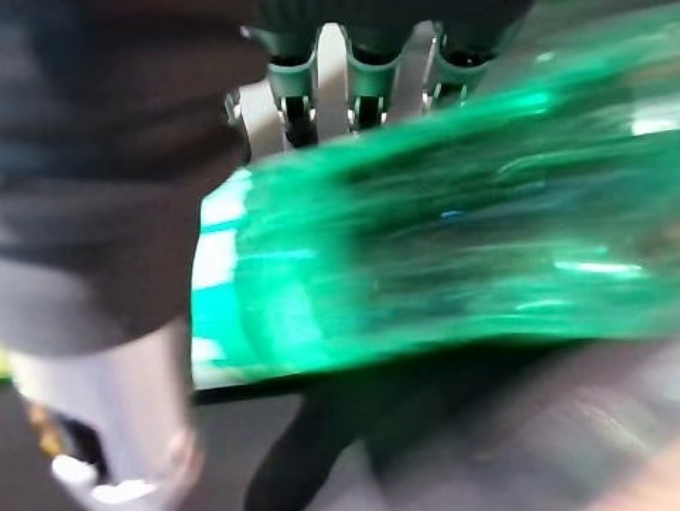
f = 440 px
The depth of the spot at pixel (191, 181) is 6cm.
Seen from the camera, the spot at pixel (85, 467) lies at a depth of 8cm.
Measured point to point, the spot at pixel (85, 467) and the spot at pixel (317, 472) are 8cm apart.
Looking through the camera, the spot at pixel (313, 479) is about 14cm away.
The spot at pixel (352, 423) appears at a camera distance of 15cm.
The camera sees the spot at pixel (636, 435) at a depth of 12cm.
Between the spot at pixel (317, 472) and the spot at pixel (122, 384), the one closer to the camera is the spot at pixel (122, 384).
